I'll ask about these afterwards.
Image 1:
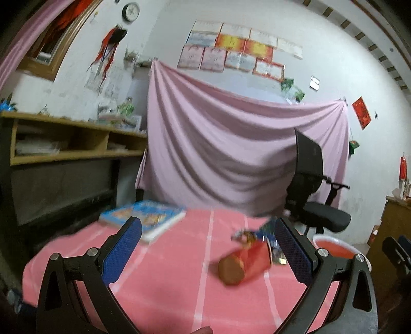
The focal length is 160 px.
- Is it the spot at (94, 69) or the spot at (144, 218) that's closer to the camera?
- Of the spot at (144, 218) and the spot at (94, 69), the one nearer the lens is the spot at (144, 218).
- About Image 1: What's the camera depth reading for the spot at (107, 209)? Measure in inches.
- The spot at (107, 209) lies at roughly 46.9 inches from the camera.
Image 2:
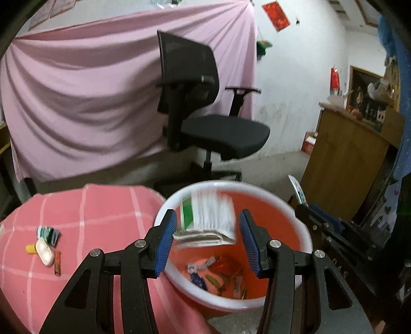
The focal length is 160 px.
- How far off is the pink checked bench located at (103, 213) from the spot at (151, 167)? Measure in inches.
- In the real scene, the spot at (151, 167) and the pink checked bench located at (103, 213) are separated by 35.3 inches, point to point.
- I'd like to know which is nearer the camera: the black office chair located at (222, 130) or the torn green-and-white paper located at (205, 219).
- The nearer to the camera, of the black office chair located at (222, 130) and the torn green-and-white paper located at (205, 219), is the torn green-and-white paper.
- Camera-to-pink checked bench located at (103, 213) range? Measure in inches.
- The pink checked bench located at (103, 213) appears at a camera distance of 8.5 inches.
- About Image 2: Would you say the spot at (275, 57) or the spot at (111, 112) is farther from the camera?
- Depth comparison of the spot at (275, 57) and the spot at (111, 112): the farther is the spot at (275, 57).
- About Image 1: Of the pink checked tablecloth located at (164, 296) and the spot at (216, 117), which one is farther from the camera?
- As for the spot at (216, 117) and the pink checked tablecloth located at (164, 296), the farther away is the spot at (216, 117).
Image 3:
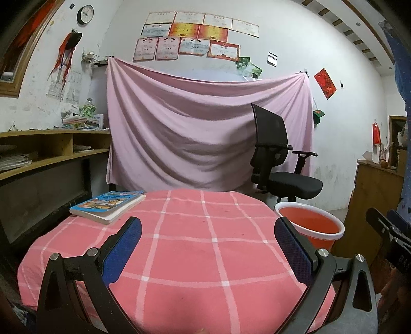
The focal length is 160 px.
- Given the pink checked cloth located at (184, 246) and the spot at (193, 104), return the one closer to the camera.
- Of the pink checked cloth located at (184, 246) and the spot at (193, 104), the shallower in depth is the pink checked cloth located at (184, 246).
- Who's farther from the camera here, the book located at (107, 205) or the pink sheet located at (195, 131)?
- Out of the book located at (107, 205) and the pink sheet located at (195, 131), the one further from the camera is the pink sheet.
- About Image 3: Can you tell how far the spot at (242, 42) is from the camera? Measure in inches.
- The range from the camera to the spot at (242, 42) is 41.8 inches.
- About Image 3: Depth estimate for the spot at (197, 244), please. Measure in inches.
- The z-distance from the camera to the spot at (197, 244) is 9.9 inches.
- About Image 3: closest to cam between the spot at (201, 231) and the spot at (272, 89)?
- Between the spot at (201, 231) and the spot at (272, 89), the one closer to the camera is the spot at (201, 231).
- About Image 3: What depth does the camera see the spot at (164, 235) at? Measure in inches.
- The spot at (164, 235) appears at a camera distance of 10.4 inches.
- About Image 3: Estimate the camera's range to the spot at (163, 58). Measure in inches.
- The spot at (163, 58) appears at a camera distance of 40.5 inches.
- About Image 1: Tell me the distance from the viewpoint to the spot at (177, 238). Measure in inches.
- The z-distance from the camera to the spot at (177, 238) is 11.8 inches.
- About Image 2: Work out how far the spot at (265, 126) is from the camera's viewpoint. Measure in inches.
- Seen from the camera, the spot at (265, 126) lies at a depth of 30.8 inches.
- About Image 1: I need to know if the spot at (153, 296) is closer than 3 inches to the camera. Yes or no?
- No
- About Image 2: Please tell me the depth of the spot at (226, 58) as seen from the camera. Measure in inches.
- Relative to the camera, the spot at (226, 58) sits at a depth of 33.9 inches.
